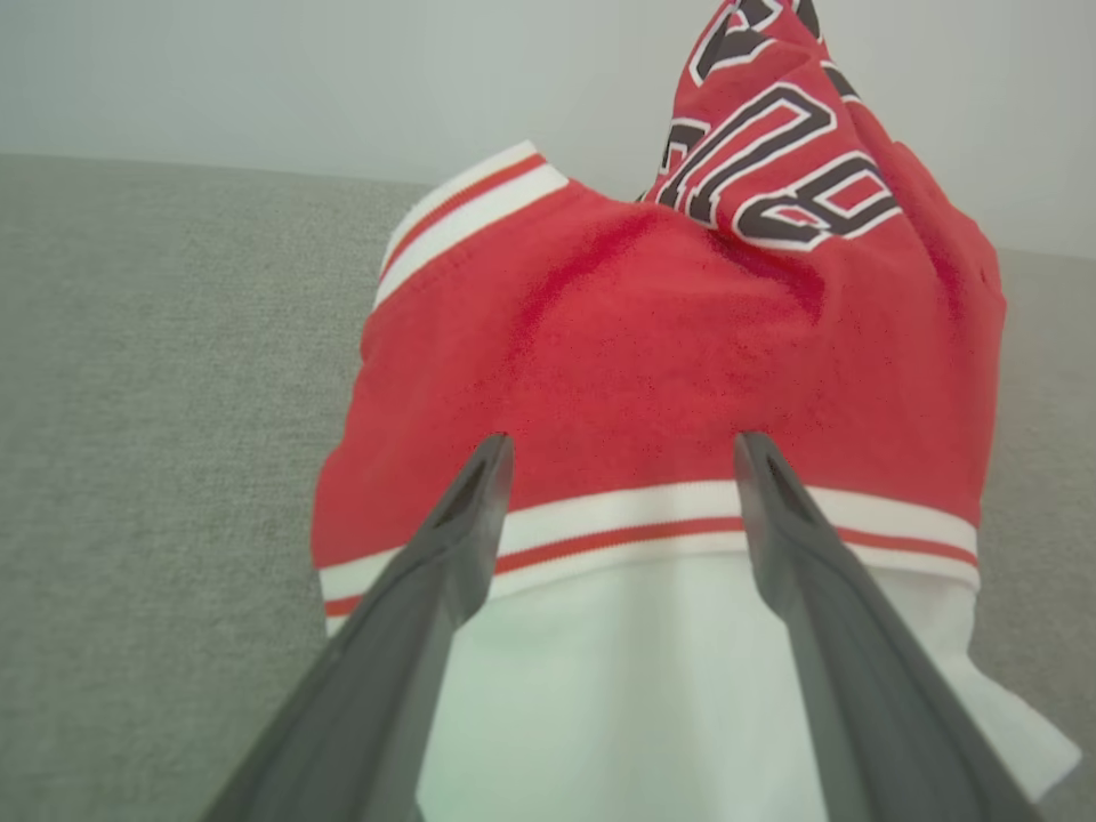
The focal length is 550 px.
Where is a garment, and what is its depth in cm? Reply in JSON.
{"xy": [768, 300], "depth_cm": 13.8}
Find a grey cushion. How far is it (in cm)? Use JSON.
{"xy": [129, 300], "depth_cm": 17.6}
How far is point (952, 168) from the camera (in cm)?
49.6
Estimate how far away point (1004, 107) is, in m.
0.46
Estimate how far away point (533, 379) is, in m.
0.13
